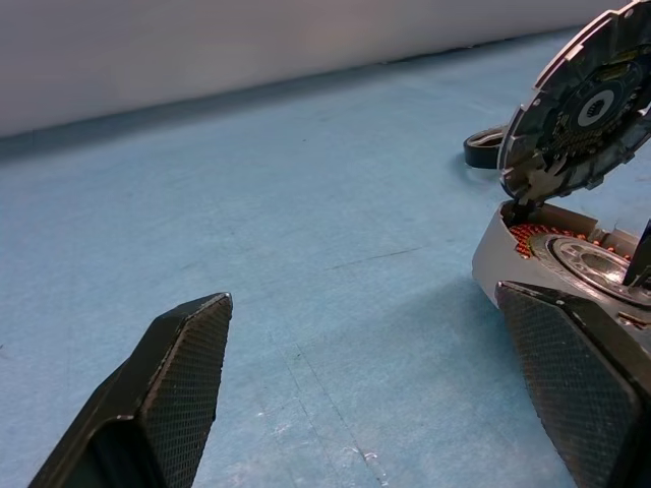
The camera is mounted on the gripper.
How big is the depth gap between the spot at pixel (587, 90) and the spot at pixel (559, 370)? Reply in plain English.
=> 6.6cm more distance.
I need to know if the spot at pixel (456, 443) is closer than 6cm to the camera.
=> no
From the camera, how far is the spot at pixel (576, 299)? Reply in plain English.
=> The depth is 7.8cm.
Report the depth value at the spot at pixel (256, 126). Reply in plain English.
=> Estimated at 40.0cm.
whats closer to the camera the spot at pixel (375, 449) or the spot at pixel (344, 138)
Reply in plain English.
=> Closer: the spot at pixel (375, 449)
Between the spot at pixel (587, 90) and the spot at pixel (344, 138), how far is it? Reply in plain English.
=> I'd say 23.7cm.
